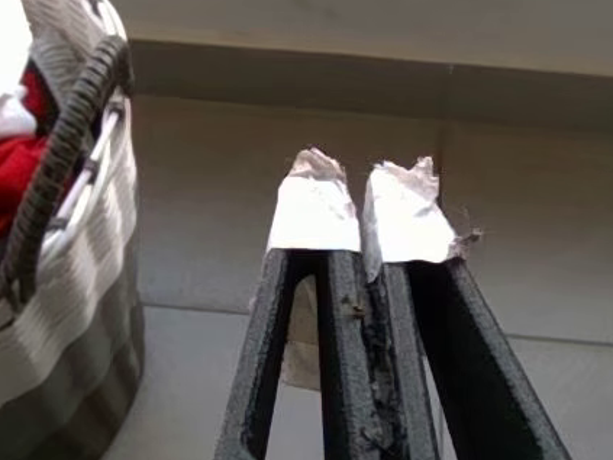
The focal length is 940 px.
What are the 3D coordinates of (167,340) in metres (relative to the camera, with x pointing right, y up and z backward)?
(-0.118, -0.092, -0.796)

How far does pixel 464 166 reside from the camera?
2.946 ft

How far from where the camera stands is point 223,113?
0.918 meters

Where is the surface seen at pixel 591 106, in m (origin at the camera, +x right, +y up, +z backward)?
(0.265, 0.115, -0.893)

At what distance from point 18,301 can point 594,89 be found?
2.019 feet

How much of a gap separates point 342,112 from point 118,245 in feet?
1.399

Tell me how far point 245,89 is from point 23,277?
1.708 feet

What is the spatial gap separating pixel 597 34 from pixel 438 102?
156 millimetres

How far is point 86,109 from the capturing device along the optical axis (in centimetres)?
40.5

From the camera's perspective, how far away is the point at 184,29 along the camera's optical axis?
2.833 feet

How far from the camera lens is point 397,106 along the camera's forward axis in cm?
91.3

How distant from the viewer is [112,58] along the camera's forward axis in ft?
1.387

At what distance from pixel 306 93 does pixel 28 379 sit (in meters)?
0.480

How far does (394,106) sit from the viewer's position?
913mm

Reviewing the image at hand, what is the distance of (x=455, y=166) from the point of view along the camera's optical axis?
90.1cm

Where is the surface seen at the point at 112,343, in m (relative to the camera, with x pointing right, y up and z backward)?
(-0.129, -0.075, -0.625)

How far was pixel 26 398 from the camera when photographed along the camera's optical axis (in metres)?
0.530
